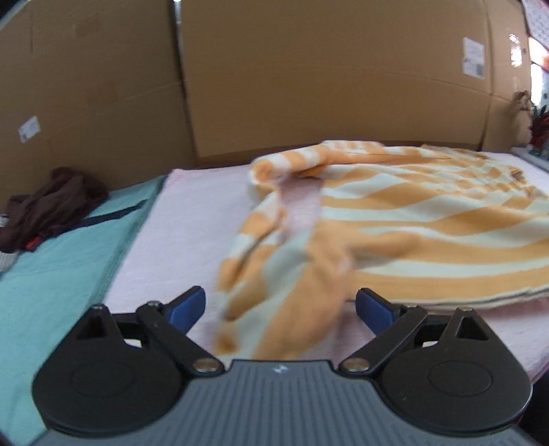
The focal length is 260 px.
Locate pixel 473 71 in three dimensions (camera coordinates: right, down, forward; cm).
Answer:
(42.8, -35.6, 36.9)

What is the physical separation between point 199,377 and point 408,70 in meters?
0.53

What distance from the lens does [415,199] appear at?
0.24 metres

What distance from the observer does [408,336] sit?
0.246ft

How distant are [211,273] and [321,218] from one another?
11.5 centimetres

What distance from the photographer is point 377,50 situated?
35.1cm

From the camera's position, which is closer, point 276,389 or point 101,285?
point 276,389

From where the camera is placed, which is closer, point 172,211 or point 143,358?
point 143,358

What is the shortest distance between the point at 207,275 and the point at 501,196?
369mm

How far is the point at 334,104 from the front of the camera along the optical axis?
40.7cm

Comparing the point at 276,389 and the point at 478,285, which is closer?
the point at 276,389

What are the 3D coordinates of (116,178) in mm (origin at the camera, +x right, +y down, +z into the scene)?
(-338, -104, 436)

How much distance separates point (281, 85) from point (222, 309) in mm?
365

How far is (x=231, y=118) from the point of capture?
0.40 m

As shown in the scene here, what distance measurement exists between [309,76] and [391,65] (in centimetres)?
16.1

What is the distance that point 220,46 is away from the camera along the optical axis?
0.32 meters

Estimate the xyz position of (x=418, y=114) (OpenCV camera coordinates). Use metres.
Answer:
(0.276, -0.234, 0.429)

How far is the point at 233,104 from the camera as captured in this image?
1.259 ft

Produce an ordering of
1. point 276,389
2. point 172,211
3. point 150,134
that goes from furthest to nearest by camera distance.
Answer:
point 150,134
point 172,211
point 276,389

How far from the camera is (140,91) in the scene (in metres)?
0.36

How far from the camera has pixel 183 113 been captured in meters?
0.39

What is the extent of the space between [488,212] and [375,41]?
1.144 ft

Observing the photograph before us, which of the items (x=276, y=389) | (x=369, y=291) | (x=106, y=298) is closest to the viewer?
(x=276, y=389)
